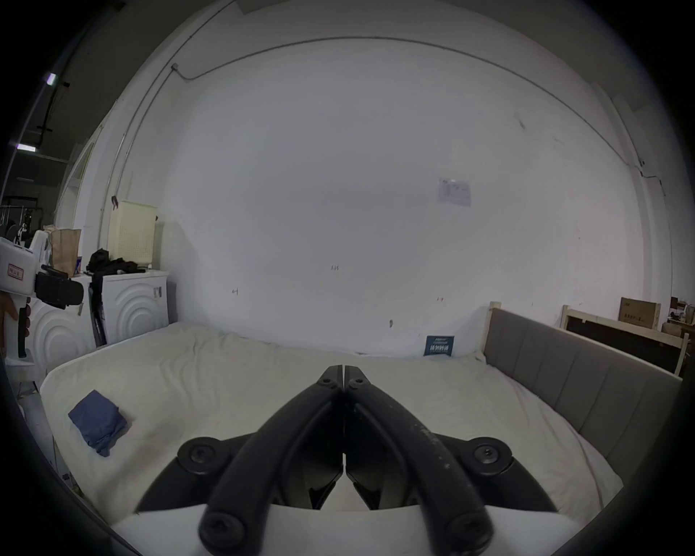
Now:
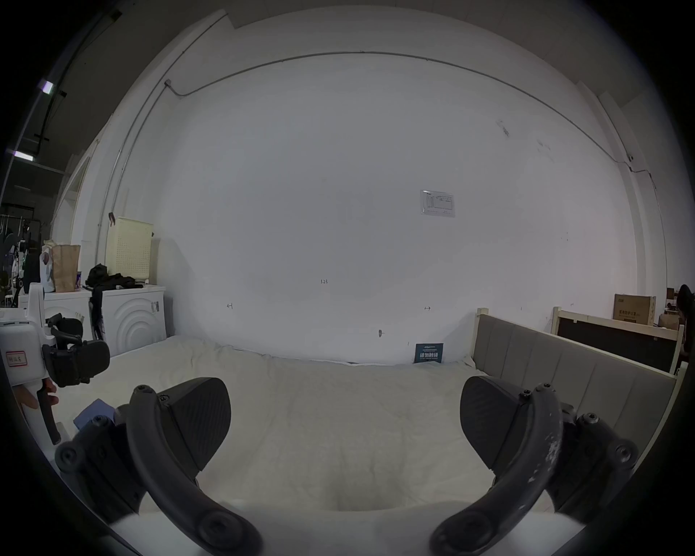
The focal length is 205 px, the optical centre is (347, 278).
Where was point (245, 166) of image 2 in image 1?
[254, 149]
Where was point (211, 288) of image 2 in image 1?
[216, 273]
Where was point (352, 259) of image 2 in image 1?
[365, 246]
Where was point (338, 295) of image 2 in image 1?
[348, 283]
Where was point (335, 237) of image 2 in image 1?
[347, 222]
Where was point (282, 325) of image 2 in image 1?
[289, 312]
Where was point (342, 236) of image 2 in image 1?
[355, 222]
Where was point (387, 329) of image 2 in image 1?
[397, 320]
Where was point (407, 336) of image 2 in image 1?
[418, 327]
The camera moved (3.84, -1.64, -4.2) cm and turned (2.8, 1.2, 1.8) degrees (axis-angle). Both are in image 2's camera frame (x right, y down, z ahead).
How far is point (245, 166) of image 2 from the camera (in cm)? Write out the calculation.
Match in image 1: (254, 149)
Lens distortion: too large to triangulate
Depth by eye ≈ 120.7 cm
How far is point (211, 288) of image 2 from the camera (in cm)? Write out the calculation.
Match in image 1: (216, 273)
Lens distortion: too large to triangulate
Depth by eye ≈ 122.2 cm
